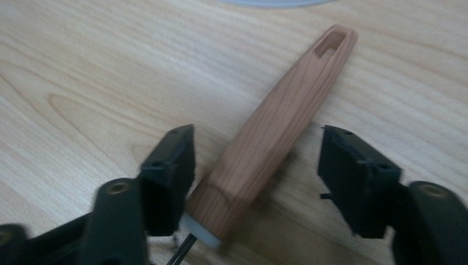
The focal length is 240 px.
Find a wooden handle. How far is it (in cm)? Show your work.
Location: (276, 129)
Endpoints: (202, 223), (348, 30)
Size in the image = √((348 − 202)² + (223 − 30)²) = 242 px
True size ≈ 11.7 cm
Depth = focal length × true size / size in the image = 240 × 11.7 / 242 = 11.6 cm
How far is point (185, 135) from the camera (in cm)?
8.6
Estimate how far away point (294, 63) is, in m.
0.122
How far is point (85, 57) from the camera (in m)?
0.138
